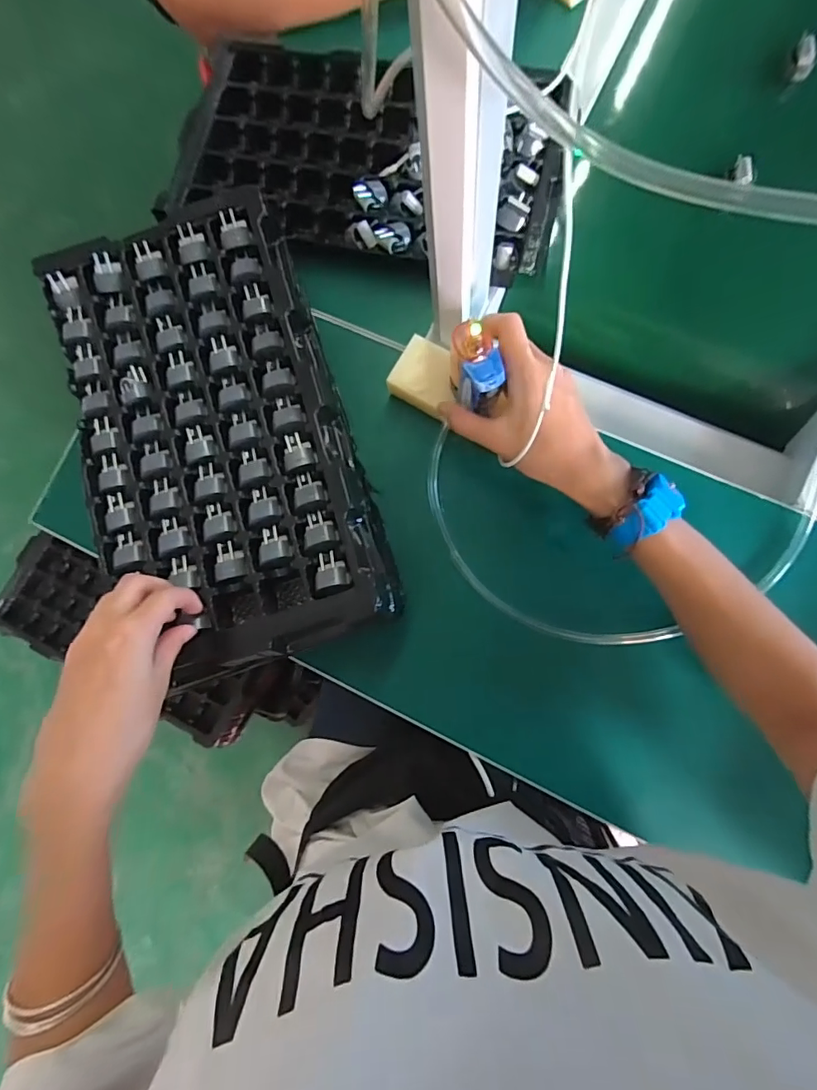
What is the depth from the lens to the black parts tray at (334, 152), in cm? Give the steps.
Opposite edges: (184, 120), (559, 199)
Real span parallel to the image plane ~ 35.5 cm
Apparent span = sqrt((559 - 184)**2 + (199 - 120)**2) = 383 px
Focal length ~ 510 px
Distance from the camera = focal length * real span / apparent span = 510 * 35.5 / 383 = 47.3 cm
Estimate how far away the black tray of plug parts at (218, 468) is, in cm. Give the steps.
Opposite edges: (140, 231), (286, 655)
Real span parallel to the image plane ~ 35.9 cm
Apparent span = sqrt((286 - 140)**2 + (655 - 231)**2) = 448 px
Distance from the camera = focal length * real span / apparent span = 510 * 35.9 / 448 = 40.9 cm
